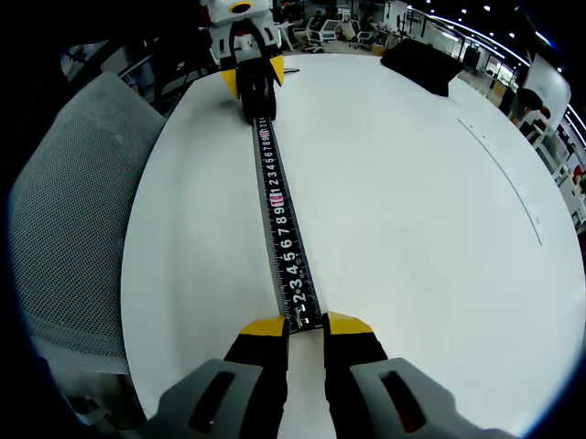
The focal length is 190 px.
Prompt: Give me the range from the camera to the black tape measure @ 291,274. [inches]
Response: 5.0 in

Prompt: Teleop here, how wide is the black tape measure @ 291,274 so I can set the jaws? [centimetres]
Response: 2.4 cm

